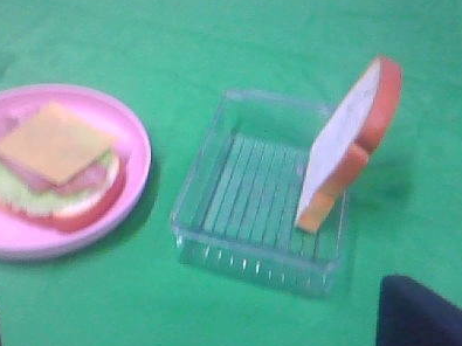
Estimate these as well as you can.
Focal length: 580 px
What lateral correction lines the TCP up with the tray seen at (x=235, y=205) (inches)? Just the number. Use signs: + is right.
2.3

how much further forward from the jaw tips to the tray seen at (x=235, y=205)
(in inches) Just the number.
15.1

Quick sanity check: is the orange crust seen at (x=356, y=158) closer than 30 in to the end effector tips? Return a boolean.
True

